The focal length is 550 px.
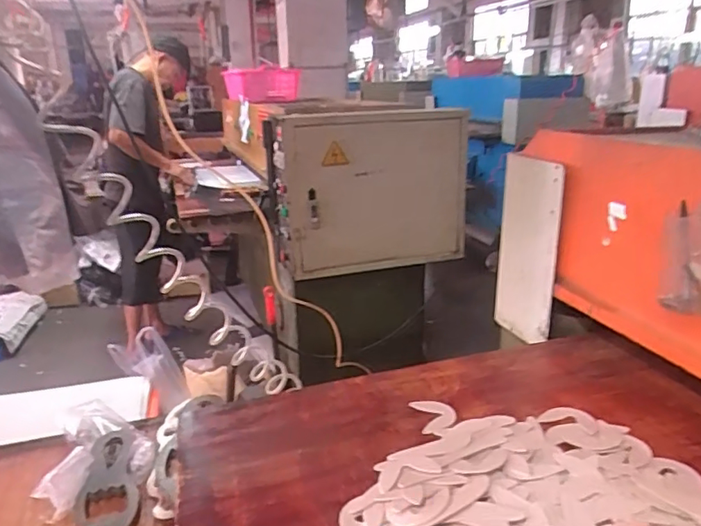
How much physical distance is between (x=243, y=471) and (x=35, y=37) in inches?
23.91

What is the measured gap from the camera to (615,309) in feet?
2.658

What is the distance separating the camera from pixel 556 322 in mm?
974

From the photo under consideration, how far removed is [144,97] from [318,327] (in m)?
1.459

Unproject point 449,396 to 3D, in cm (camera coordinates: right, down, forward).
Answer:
(14.1, 19.1, 79.1)

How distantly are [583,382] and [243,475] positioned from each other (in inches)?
19.50

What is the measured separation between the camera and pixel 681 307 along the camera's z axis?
0.643 m

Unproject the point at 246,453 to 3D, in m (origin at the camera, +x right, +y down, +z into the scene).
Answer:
(-0.131, 0.241, 0.701)

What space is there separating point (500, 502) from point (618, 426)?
0.239 meters

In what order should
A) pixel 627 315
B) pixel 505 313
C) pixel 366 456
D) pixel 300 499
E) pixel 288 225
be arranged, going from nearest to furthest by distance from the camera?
pixel 300 499, pixel 366 456, pixel 627 315, pixel 505 313, pixel 288 225

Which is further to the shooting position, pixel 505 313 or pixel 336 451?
pixel 505 313

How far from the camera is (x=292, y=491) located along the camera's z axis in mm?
631

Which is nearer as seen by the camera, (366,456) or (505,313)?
(366,456)

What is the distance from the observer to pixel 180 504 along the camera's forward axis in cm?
62.8

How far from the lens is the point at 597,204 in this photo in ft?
2.764

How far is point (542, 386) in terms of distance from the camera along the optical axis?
31.68 inches

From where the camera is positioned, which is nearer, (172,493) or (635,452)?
(635,452)

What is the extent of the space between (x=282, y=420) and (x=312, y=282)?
3.467ft

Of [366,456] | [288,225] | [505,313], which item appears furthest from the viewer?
[288,225]

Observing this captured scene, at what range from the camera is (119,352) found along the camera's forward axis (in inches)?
85.79

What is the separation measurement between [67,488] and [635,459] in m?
0.857

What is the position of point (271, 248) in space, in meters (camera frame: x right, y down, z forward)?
(-0.273, -0.049, 1.903)

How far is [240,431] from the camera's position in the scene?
0.750 m
